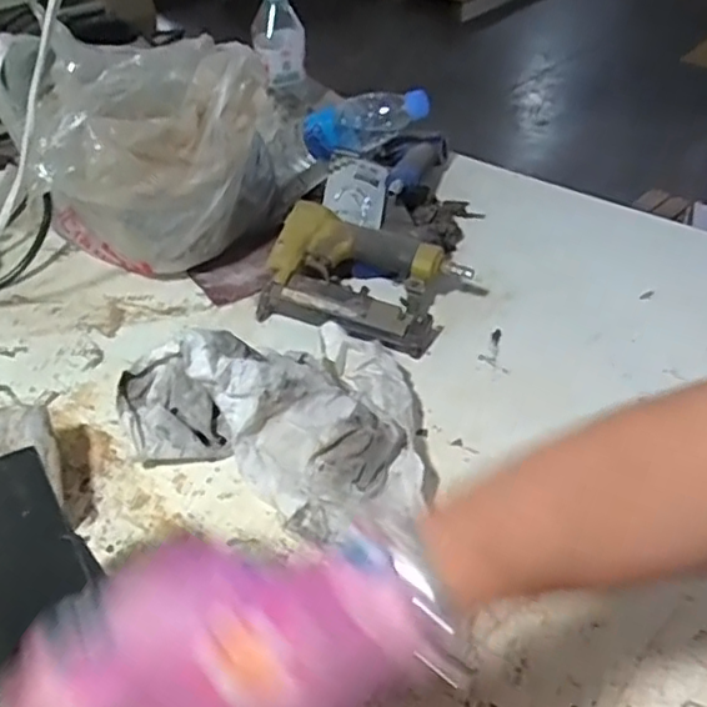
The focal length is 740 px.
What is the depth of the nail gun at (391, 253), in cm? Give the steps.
Edges: (288, 213), (473, 277)
Real size ≈ 19.8 cm
Apparent size = √((473 - 288)² + (277 - 213)²) = 196 px
Depth = focal length × real size / apparent size = 740 × 19.8 / 196 = 74.8 cm
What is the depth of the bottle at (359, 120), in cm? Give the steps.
Edges: (303, 140), (430, 104)
Real size ≈ 16.6 cm
Apparent size = √((430 - 303)² + (140 - 104)²) = 132 px
Depth = focal length × real size / apparent size = 740 × 16.6 / 132 = 93.1 cm
